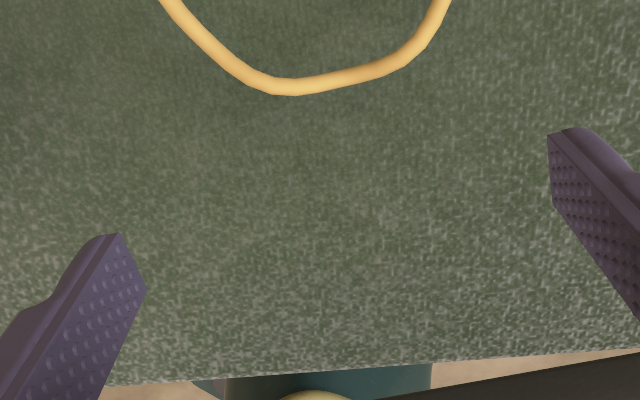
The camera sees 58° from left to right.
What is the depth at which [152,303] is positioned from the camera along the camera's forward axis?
40.5 cm

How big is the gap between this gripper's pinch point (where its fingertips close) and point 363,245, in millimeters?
243

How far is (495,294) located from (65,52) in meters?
0.321

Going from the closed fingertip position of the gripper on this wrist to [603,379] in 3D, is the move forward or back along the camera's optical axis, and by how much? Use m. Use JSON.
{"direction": "back", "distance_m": 0.093}

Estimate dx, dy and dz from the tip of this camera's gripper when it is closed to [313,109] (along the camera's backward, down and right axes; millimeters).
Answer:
(-191, -58, -7)

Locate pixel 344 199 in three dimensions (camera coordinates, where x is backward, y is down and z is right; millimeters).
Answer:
(-374, 0, 16)

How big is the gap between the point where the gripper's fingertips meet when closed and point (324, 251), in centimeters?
24.2

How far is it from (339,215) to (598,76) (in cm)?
17.7

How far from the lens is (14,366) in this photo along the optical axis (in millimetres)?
111

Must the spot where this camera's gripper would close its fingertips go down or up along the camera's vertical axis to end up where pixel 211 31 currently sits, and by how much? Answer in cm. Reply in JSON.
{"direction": "up", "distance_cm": 9.6}

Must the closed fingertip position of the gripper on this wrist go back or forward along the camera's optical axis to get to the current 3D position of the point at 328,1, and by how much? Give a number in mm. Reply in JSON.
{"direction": "forward", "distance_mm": 161}

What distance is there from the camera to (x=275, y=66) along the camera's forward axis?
329 mm

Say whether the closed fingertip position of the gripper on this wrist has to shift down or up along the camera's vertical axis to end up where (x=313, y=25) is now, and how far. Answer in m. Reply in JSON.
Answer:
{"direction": "up", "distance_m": 0.100}

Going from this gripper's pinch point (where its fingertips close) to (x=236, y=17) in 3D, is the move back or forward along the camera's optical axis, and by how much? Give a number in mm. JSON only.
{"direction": "forward", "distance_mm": 162}

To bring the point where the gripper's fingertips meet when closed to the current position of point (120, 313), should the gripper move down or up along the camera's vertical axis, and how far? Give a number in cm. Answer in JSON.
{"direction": "down", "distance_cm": 2.4}

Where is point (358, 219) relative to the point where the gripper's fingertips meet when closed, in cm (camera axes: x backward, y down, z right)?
(-23.0, 0.8, 2.2)

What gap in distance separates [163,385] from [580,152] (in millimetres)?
1445

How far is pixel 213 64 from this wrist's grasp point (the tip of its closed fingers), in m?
0.202

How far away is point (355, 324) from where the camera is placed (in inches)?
16.77

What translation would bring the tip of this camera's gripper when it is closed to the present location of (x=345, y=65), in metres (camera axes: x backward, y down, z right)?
(-0.179, -0.081, 0.011)
